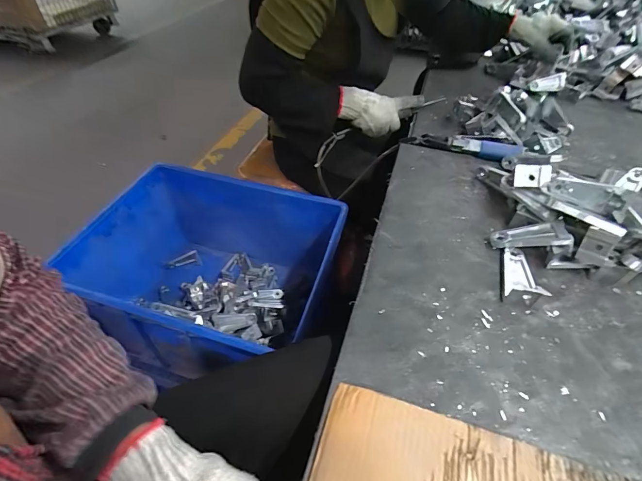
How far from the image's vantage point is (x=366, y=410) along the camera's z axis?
0.336m

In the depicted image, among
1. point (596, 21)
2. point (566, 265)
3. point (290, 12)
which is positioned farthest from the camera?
point (596, 21)

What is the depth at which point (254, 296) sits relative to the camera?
33.21 inches

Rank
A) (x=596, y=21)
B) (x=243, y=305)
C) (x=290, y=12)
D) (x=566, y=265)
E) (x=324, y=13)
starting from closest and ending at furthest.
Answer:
(x=566, y=265) → (x=290, y=12) → (x=324, y=13) → (x=243, y=305) → (x=596, y=21)

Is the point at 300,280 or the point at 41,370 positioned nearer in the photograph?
the point at 41,370

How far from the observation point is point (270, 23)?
58.5cm

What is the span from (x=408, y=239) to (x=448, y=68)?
74.3 cm

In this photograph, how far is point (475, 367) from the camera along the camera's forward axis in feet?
1.243

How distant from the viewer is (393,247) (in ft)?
1.630

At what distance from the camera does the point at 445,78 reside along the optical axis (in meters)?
1.008

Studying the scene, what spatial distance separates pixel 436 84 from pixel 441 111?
0.263 m

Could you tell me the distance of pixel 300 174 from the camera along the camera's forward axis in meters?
1.034

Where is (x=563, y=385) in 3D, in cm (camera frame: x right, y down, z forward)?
(25.5, 15.3, 36.9)

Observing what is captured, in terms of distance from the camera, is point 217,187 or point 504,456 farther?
point 217,187

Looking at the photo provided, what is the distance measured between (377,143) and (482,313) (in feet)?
1.666

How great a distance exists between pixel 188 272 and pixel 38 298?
0.749 m

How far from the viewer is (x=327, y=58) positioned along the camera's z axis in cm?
67.4

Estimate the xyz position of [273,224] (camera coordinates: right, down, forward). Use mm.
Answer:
(-127, -43, 944)

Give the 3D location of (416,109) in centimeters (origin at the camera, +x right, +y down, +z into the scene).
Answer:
(22.0, -30.1, 80.4)

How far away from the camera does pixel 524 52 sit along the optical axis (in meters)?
1.003

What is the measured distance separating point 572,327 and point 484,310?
0.341 feet

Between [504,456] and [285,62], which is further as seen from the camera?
[285,62]

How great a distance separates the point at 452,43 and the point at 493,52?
0.180 metres
